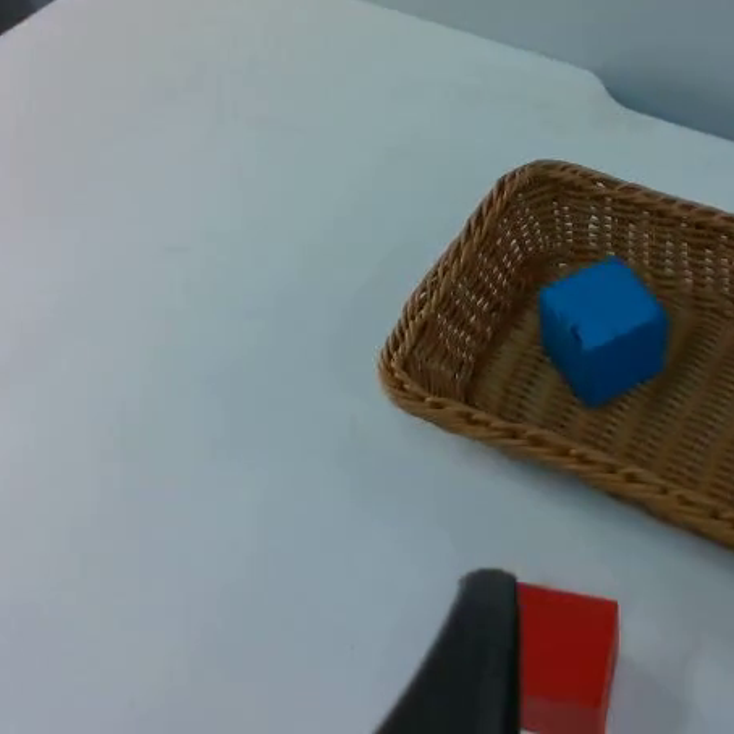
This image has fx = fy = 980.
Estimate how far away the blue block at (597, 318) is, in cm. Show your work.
True size ≈ 7.0 cm
Edges: (573, 274), (635, 385)
Size in the image = √((635 − 573)² + (385 − 274)²) = 127 px
Depth = focal length × true size / size in the image = 980 × 7.0 / 127 = 54.0 cm
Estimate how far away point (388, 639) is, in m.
0.478
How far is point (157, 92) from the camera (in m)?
0.798
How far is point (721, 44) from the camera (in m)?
0.694
